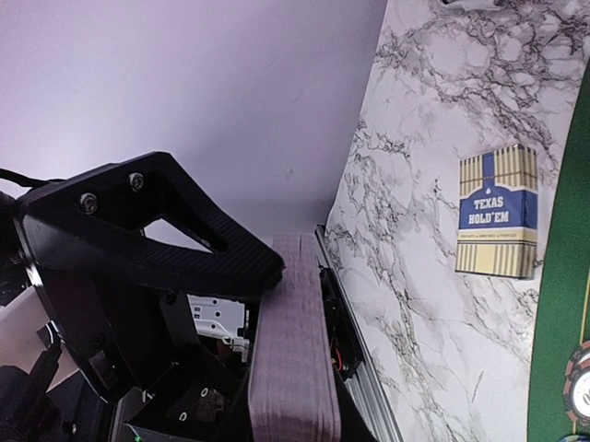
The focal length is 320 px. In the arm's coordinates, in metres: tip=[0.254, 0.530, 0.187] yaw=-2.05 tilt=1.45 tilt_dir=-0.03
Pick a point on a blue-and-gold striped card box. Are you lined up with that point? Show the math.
Blue-and-gold striped card box: at (498, 212)
Going straight down, the gripper lands at: (564, 347)
Error right in the picture ≈ -0.001 m
Error up in the picture ≈ 0.100 m
Picture right, in the arm's axes = (cos(yaw), sin(yaw)) = (cos(-2.05), sin(-2.05)) = (-0.461, -0.887)
Picture up, in the arm's axes = (-sin(yaw), cos(yaw)) = (0.887, -0.461)
Move = error right × picture right + error up × picture up = -0.001 × (-0.461, -0.887) + 0.100 × (0.887, -0.461) = (0.089, -0.045) m
New position = tip + move = (0.254, 0.530) + (0.089, -0.045) = (0.343, 0.485) m
Length of the move = √(0.089² + (-0.045)²) = 0.100 m
Lined up (within 0.02 m)? 0.100 ≥ 0.02, so no
